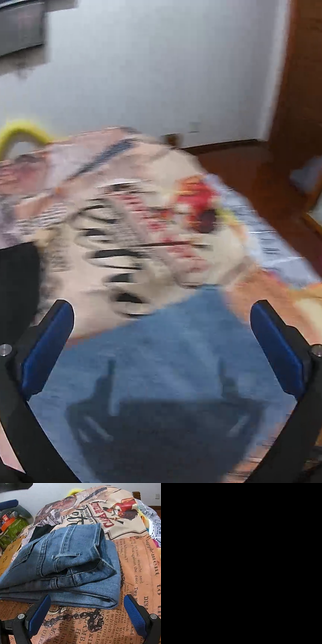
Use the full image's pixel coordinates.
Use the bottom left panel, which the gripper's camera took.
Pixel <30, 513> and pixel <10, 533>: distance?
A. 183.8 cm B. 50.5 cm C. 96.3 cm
B
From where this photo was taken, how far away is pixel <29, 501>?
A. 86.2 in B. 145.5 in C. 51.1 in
C
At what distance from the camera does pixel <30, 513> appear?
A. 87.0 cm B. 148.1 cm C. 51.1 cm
B
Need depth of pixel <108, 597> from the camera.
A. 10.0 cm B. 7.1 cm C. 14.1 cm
C
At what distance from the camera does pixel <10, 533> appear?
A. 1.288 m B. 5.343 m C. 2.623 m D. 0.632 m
A
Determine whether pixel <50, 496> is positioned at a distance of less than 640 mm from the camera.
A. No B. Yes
A
